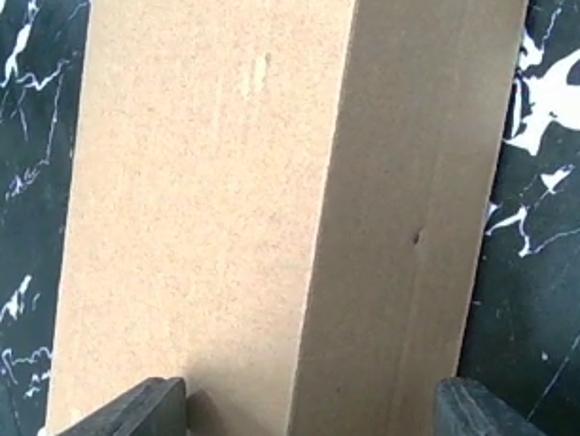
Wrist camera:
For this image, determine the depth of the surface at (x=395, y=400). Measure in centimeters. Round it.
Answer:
15
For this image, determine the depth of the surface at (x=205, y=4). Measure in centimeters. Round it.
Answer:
16
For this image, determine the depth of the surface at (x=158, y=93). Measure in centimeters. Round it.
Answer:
17
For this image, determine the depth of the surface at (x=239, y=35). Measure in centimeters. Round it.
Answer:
15
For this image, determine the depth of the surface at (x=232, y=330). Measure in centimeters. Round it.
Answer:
14
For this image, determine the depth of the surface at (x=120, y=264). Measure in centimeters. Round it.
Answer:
17
